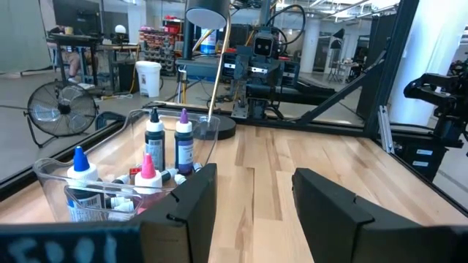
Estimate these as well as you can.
<question>How far does the black-tipped bottle seen at (153, 135) sit to either side of the jaws (centimeters)? Roughly is fine.</question>
<answer>That's 13 cm to the left.</answer>
<question>Is the blue-capped bottle seen at (79, 169) less than 30 cm from where the fingers end?</question>
<answer>Yes</answer>
<question>Tell me the along-axis distance from the gripper's tips to the black-tipped bottle seen at (153, 135). Report lengths in centimeters. Roughly is fine.</question>
<answer>I'd say 22 cm.</answer>
<question>Along the viewing direction, how far away is the pink-capped bottle seen at (147, 172) (centimeters)? Roughly is fine.</question>
<answer>It's 25 cm away.</answer>
<question>Do we move right or left to line up with the pink-capped bottle seen at (147, 172)?</question>
<answer>I'd say left.</answer>
